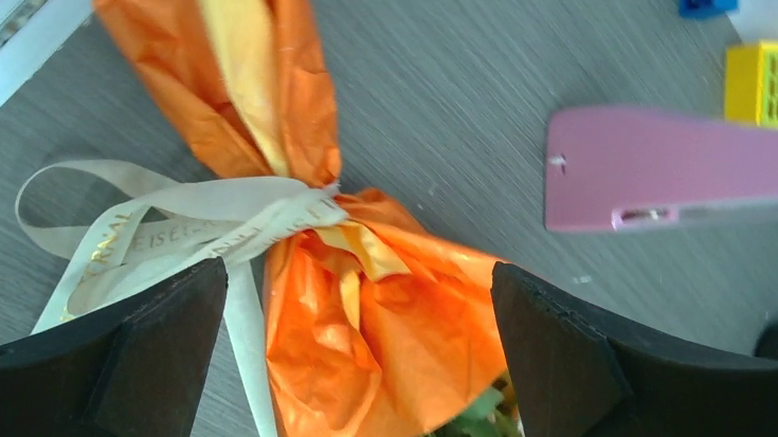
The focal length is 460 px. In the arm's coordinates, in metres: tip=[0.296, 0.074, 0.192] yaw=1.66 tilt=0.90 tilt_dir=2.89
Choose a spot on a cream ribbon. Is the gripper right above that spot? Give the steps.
Cream ribbon: pixel (232, 217)
Where the gripper would land: (282, 241)
Offset right in the image: about -0.025 m
Offset up in the image: about 0.013 m
Image right, in the arm's axes = (cos(yaw), sin(yaw)) = (cos(1.66), sin(1.66)) = (-0.089, 0.996)
Image up, in the arm's axes = (-sin(yaw), cos(yaw)) = (-0.996, -0.089)
Move = offset right * image right + offset up * image up = -0.025 * (-0.089, 0.996) + 0.013 * (-0.996, -0.089) = (-0.011, -0.026) m
Goal = tip + move = (0.296, 0.074) + (-0.011, -0.026) = (0.285, 0.048) m
Length of the move = sqrt((-0.011)^2 + (-0.026)^2) = 0.028 m
Lined up (within 0.02 m)? 0.028 >= 0.02, so no
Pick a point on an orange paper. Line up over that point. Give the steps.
Orange paper: pixel (385, 358)
Where the gripper would land: (282, 241)
Offset right in the image: about 0.064 m
Offset up in the image: about -0.073 m
Image right, in the arm's axes = (cos(yaw), sin(yaw)) = (cos(1.66), sin(1.66)) = (-0.089, 0.996)
Image up, in the arm's axes = (-sin(yaw), cos(yaw)) = (-0.996, -0.089)
Move = offset right * image right + offset up * image up = 0.064 * (-0.089, 0.996) + (-0.073) * (-0.996, -0.089) = (0.067, 0.070) m
Goal = tip + move = (0.296, 0.074) + (0.067, 0.070) = (0.363, 0.144) m
Length of the move = sqrt(0.067^2 + 0.070^2) = 0.097 m
Lined up before moving (within 0.02 m)? 0.097 >= 0.02, so no
